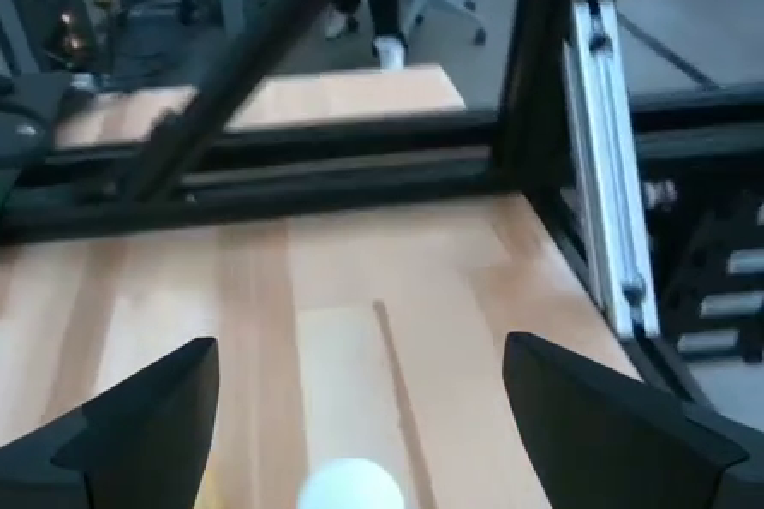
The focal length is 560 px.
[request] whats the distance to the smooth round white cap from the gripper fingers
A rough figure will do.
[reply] Approximately 5 cm.
